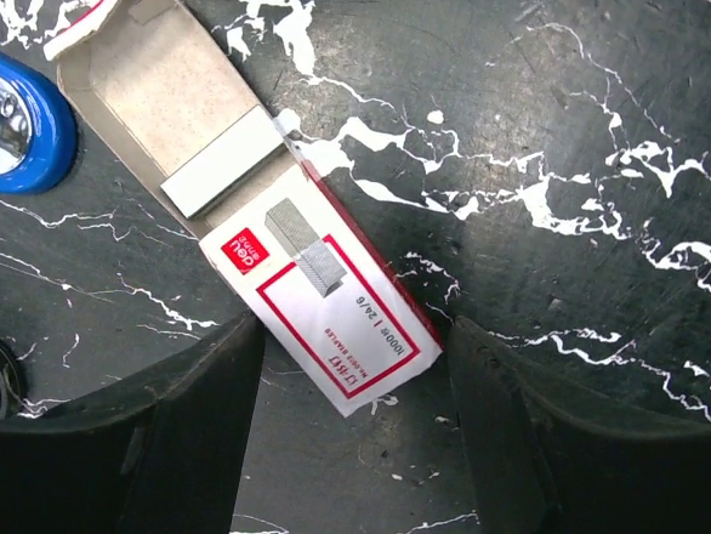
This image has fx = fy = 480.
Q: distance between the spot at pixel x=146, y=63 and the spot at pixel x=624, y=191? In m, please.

0.144

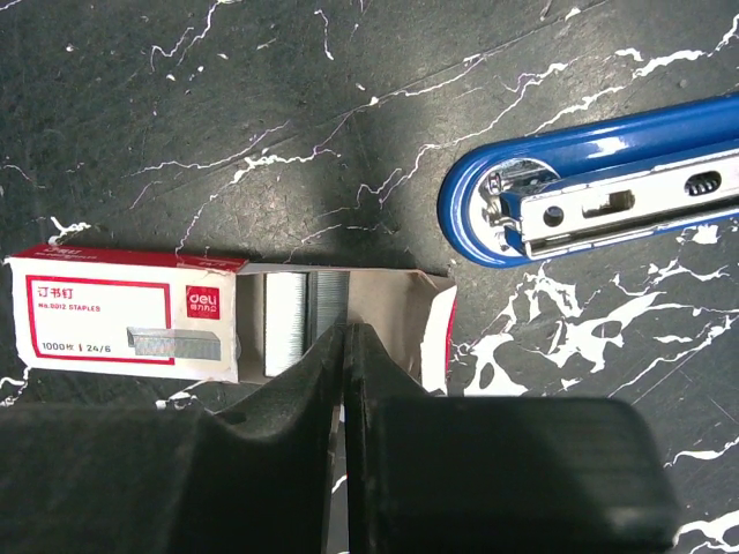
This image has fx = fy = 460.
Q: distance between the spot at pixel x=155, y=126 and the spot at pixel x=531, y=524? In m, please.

0.144

